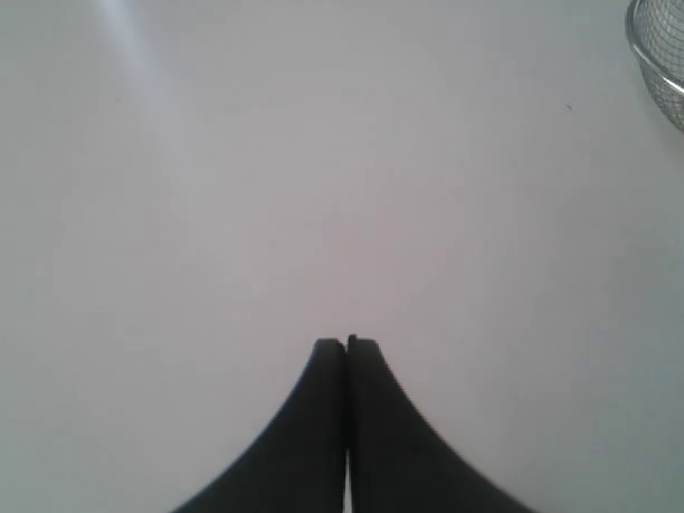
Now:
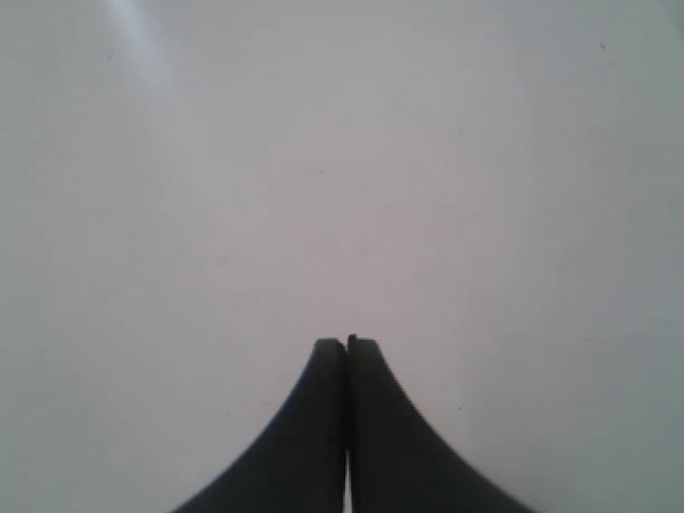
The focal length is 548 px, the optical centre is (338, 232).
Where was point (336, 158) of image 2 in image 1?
[326, 209]
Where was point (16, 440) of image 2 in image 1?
[47, 468]
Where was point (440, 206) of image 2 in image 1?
[417, 259]
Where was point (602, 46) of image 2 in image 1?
[563, 110]
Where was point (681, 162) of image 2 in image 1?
[623, 225]
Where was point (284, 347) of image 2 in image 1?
[280, 386]
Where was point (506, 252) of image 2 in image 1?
[472, 303]
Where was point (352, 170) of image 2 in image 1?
[340, 222]
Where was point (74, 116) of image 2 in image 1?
[85, 160]
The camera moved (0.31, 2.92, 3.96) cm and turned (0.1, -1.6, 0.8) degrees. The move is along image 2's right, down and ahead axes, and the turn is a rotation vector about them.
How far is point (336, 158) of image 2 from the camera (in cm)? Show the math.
Match in image 1: (326, 209)
Lens distortion: small
With the camera's turn undone = (326, 209) rotated by (-0.1, 1.6, -0.8) degrees = (341, 210)
Shift in y = 210 - 158 = 52 px
Pixels from centre = 210 - 232 = -22 px
Depth = (focal length × move down - pixels from centre × move ahead) / shift = (548 × 2.92 - (-22) × 3.96) / 52 = (1600.16 - (-87.12)) / 52 = 1687.28 / 52 = 32.4 cm
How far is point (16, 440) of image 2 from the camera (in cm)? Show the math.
Match in image 1: (47, 468)
Lens distortion: small
With the camera's turn undone = (47, 468) rotated by (-0.1, 1.6, -0.8) degrees = (69, 470)
Shift in x = 69 - 16 = 53 px
Pixels from centre = 69 - 338 = -269 px
Depth = (focal length × move right - pixels from centre × move ahead) / shift = (548 × 0.31 - (-269) × 3.96) / 53 = (169.88 - (-1065.24)) / 53 = 1235.12 / 53 = 23.3 cm
